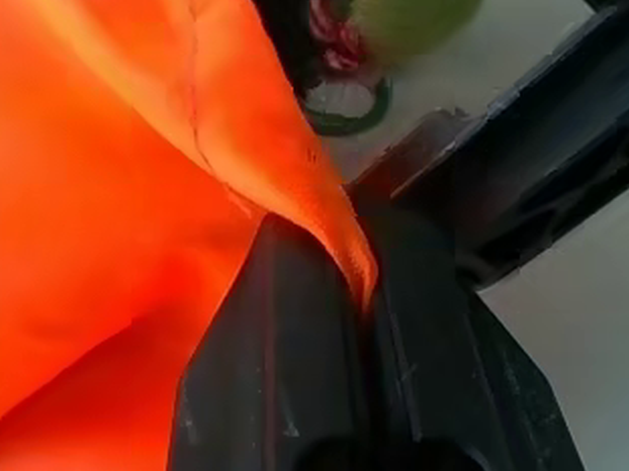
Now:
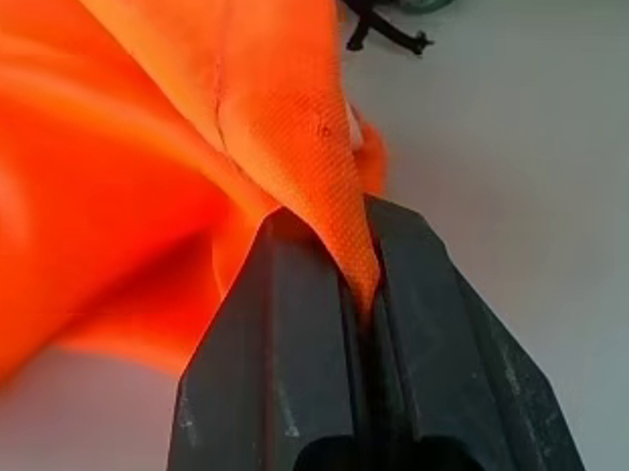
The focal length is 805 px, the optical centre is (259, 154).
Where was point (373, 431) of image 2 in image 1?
on the gripper
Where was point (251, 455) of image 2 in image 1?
on the gripper
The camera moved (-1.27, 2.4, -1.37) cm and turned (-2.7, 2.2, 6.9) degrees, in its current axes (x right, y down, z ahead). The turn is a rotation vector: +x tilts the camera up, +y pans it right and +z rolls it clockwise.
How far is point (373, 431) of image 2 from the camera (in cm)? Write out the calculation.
Same point in image 1: it moves with the camera, so can't triangulate
Depth ≈ 6.8 cm
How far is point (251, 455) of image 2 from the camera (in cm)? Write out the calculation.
Same point in image 1: it moves with the camera, so can't triangulate
Depth ≈ 6.2 cm
